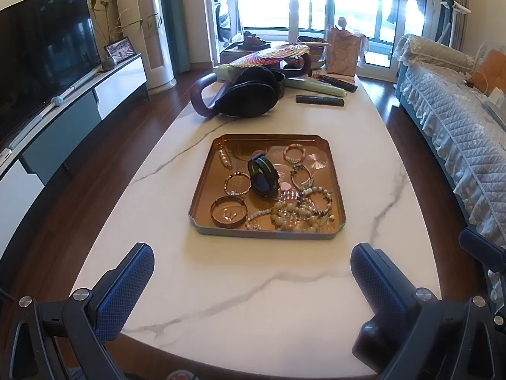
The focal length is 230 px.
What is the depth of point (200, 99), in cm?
55.7
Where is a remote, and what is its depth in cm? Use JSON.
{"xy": [320, 101], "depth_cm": 65.6}
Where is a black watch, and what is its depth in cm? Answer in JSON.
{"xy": [264, 174], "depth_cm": 38.1}
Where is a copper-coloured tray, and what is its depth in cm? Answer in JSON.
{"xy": [209, 165], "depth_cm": 47.0}
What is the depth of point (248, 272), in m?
0.309
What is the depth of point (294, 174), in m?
0.445
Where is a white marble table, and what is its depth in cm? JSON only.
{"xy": [250, 298], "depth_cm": 28.1}
